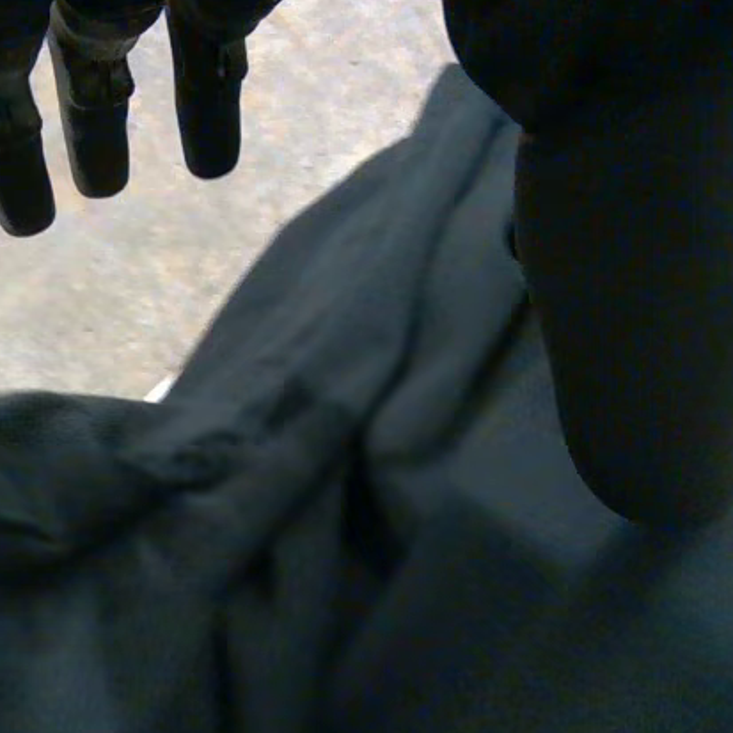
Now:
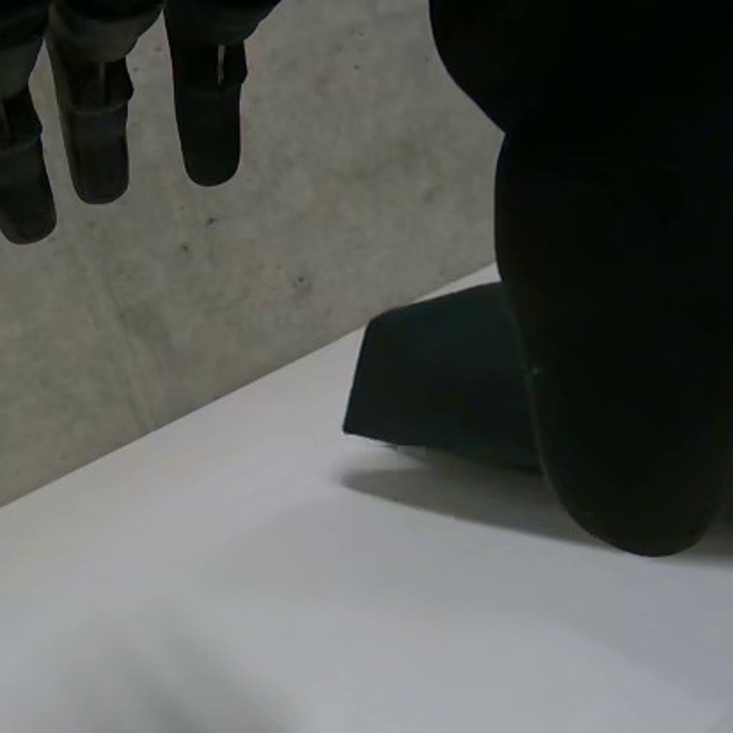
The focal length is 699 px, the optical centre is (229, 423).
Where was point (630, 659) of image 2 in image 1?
out of view
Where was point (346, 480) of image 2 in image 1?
out of view
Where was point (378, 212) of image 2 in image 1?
out of view
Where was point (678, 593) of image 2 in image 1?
out of view
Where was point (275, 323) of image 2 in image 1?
out of view
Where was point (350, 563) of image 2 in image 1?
out of view
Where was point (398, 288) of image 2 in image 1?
out of view
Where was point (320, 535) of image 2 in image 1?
out of view
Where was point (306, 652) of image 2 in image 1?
out of view
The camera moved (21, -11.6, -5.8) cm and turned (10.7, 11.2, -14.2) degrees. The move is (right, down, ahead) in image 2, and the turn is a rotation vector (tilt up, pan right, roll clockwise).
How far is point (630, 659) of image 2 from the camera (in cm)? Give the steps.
In image 1: out of view, so can't triangulate
Depth by eye ≈ 22.8 cm
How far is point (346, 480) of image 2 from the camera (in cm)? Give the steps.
In image 1: out of view, so can't triangulate
Depth by eye ≈ 41.8 cm
